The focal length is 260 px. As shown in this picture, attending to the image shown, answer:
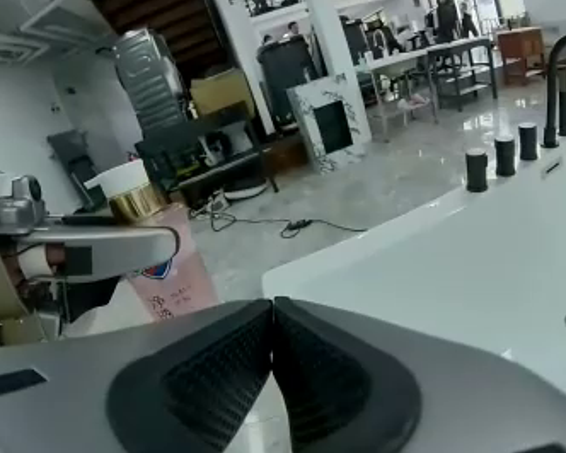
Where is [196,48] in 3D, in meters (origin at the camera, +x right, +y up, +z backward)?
(-1.248, 2.509, -3.009)

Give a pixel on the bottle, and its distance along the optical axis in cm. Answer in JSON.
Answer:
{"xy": [157, 273], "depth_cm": 18.7}

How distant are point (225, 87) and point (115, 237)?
2.489 metres

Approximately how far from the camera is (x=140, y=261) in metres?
0.164

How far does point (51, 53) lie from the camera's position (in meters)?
2.434

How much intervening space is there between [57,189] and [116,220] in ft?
11.378

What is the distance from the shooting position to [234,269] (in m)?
1.507

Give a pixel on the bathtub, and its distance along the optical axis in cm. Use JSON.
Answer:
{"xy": [410, 271], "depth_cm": 43.8}

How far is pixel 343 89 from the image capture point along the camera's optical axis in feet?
6.305

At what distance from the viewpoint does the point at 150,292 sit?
7.58 inches

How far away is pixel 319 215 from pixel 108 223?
1581 millimetres

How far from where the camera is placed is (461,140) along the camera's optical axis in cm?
188.5

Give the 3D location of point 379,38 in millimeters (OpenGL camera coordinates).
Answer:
(1094, 2019, -2259)

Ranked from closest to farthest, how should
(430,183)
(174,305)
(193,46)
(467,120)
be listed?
(174,305), (430,183), (467,120), (193,46)

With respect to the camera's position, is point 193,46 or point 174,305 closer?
point 174,305

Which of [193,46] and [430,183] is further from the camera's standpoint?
[193,46]

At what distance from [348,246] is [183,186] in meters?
2.044

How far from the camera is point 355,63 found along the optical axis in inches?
94.01

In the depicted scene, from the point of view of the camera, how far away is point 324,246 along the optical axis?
4.694ft
